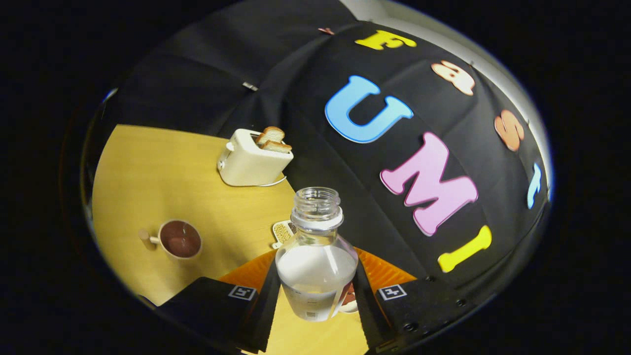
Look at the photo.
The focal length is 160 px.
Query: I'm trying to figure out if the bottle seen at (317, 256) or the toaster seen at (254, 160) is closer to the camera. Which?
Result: The bottle
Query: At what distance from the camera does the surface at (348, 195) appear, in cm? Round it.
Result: 61 cm
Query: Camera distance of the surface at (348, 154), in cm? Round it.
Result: 60 cm
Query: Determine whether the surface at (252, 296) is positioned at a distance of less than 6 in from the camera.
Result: Yes
